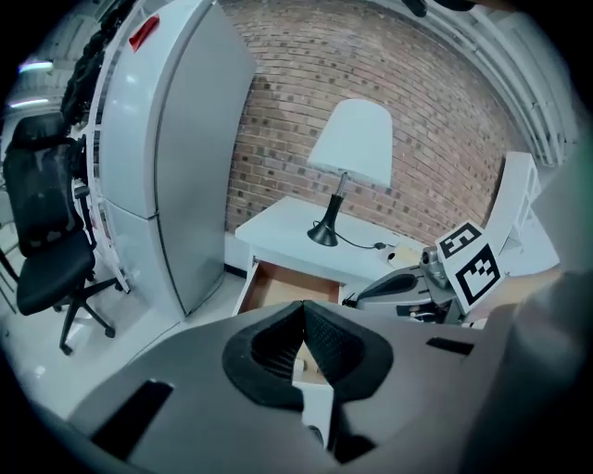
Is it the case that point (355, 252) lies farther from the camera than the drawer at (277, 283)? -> No.
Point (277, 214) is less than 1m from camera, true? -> Yes.
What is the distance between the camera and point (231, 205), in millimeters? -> From the viewpoint of this photo, point (231, 205) is 939mm away.
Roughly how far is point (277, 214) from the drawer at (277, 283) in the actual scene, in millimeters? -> The vector from point (277, 214) to the drawer at (277, 283) has a length of 263mm.
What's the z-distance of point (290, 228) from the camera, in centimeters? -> Point (290, 228) sits 43cm from the camera.
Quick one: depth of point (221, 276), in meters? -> Along the camera's viewing axis, point (221, 276) is 1.06m out.
